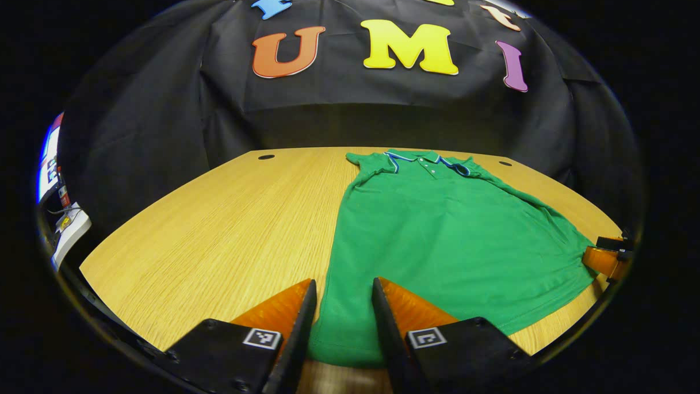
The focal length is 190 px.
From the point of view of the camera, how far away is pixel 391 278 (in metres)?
0.140

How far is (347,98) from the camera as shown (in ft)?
1.686

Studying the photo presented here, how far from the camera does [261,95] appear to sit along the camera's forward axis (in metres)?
0.497

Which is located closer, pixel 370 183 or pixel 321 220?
pixel 321 220

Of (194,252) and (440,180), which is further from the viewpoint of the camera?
(440,180)

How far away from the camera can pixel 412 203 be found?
9.64 inches

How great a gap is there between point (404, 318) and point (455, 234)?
136mm

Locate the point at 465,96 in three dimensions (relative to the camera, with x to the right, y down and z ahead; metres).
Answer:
(0.408, -0.405, 0.461)

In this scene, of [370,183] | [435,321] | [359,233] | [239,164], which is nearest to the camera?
[435,321]

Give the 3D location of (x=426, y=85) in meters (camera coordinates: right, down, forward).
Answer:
(0.253, -0.416, 0.465)

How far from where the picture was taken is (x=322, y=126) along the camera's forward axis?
0.566 m

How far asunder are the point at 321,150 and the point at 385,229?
1.400ft

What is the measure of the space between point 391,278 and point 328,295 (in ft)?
0.182

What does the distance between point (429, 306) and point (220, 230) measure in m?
0.241

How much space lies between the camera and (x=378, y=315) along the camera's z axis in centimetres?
9.9

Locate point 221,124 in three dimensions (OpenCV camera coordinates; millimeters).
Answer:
(-487, -319, 528)

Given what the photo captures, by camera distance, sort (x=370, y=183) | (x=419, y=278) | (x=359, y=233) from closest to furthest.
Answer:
(x=419, y=278) → (x=359, y=233) → (x=370, y=183)

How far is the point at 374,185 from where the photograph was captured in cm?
29.5

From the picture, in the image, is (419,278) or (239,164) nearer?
(419,278)

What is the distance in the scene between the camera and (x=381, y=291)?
0.368 feet

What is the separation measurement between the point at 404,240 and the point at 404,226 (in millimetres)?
24

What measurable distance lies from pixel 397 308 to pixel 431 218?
146 millimetres

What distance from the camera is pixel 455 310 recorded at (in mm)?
100
